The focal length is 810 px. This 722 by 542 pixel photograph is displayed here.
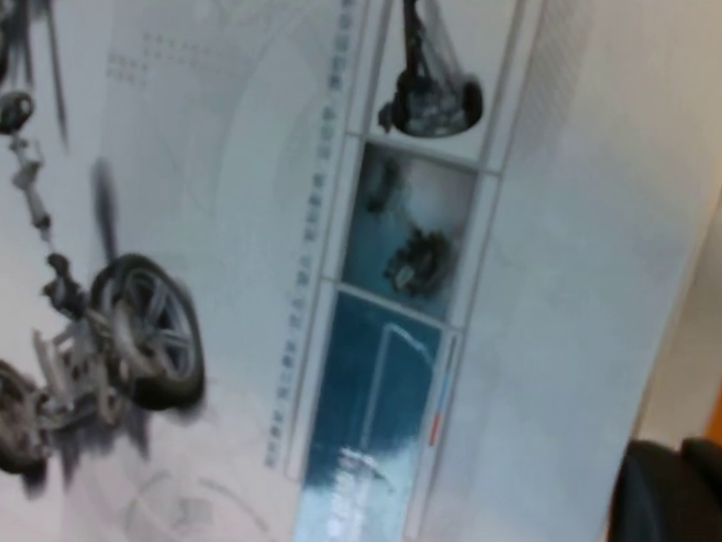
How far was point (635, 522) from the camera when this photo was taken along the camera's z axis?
0.107 meters

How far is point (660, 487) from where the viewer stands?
3.93 inches

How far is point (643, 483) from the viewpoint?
10.4 centimetres

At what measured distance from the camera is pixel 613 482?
0.121 meters
